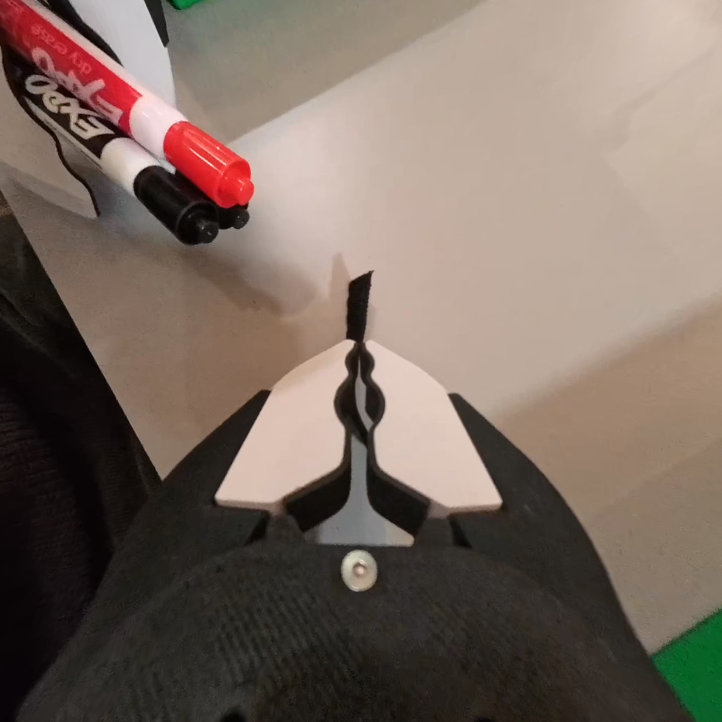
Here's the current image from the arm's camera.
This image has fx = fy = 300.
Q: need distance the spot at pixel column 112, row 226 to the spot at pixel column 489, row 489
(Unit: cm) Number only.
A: 22.0
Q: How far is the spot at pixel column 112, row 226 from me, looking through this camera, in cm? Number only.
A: 16.8
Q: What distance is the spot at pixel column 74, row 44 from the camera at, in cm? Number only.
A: 9.7
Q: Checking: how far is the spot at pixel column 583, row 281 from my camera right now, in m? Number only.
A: 0.178
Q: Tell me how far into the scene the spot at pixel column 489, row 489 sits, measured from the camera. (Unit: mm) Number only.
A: 68
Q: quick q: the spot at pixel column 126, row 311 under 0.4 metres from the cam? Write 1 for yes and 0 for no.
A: 1
